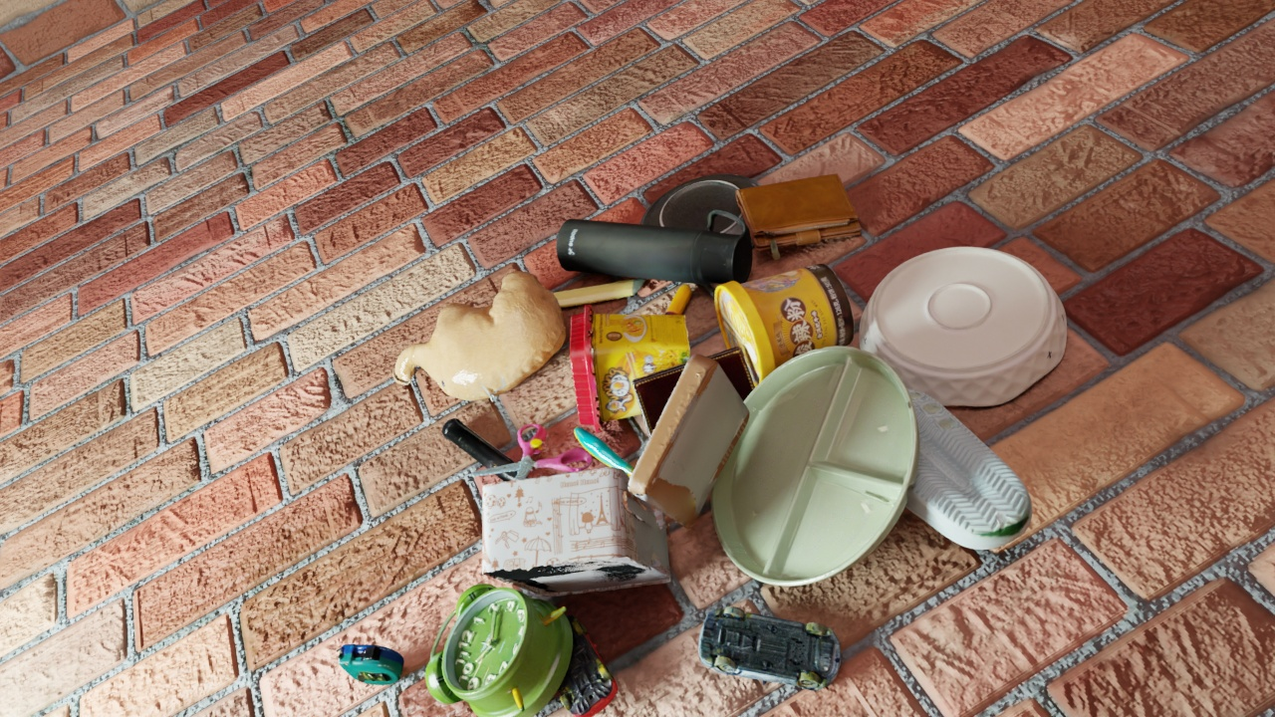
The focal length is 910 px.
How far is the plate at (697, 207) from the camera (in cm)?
117.6
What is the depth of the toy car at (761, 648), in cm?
78.3
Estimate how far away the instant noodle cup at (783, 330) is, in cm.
96.6
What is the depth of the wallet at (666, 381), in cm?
93.3
